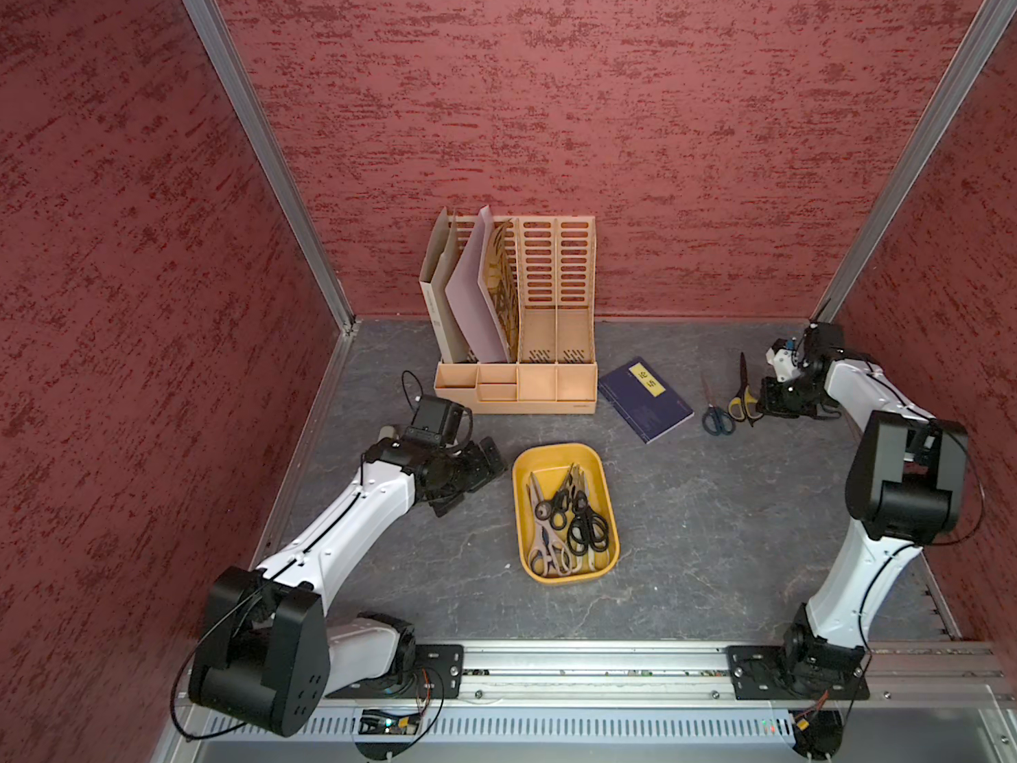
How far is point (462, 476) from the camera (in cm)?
74.6
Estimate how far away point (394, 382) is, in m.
1.112
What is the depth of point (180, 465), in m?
0.736
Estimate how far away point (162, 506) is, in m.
0.702
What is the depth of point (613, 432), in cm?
103.4
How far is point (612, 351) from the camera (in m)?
1.174
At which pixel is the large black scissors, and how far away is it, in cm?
(587, 530), 85.7 cm
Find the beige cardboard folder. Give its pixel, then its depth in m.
(443, 319), 0.929 m
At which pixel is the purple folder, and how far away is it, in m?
(466, 293), 0.957 m
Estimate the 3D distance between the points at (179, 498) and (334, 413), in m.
0.351
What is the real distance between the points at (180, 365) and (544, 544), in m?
0.629
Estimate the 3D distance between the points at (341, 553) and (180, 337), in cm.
48.9
